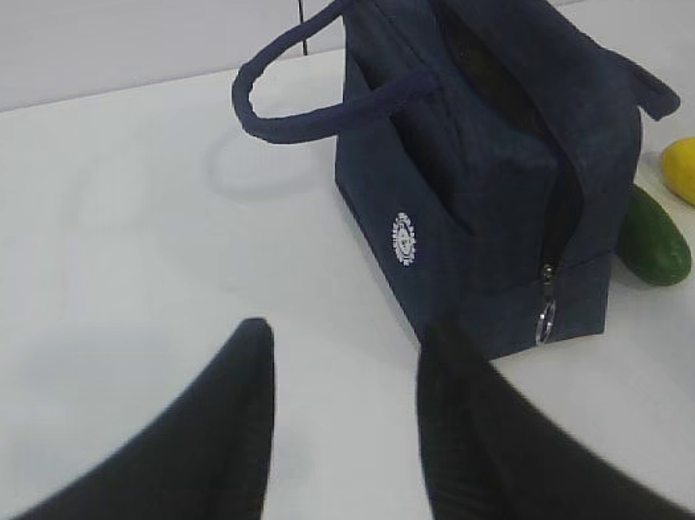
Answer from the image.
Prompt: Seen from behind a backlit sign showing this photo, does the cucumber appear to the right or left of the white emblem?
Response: Left.

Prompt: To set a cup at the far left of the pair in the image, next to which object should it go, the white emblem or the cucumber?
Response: The white emblem.

